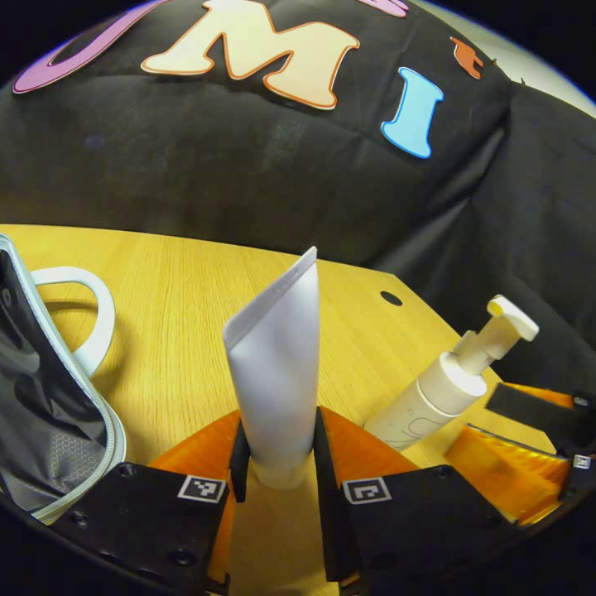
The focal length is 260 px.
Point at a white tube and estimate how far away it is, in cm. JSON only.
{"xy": [274, 329], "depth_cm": 7.3}
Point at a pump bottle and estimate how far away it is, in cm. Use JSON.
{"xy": [447, 387], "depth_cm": 12.6}
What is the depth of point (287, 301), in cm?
7.3
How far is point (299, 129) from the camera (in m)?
0.361
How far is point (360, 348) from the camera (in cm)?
31.4
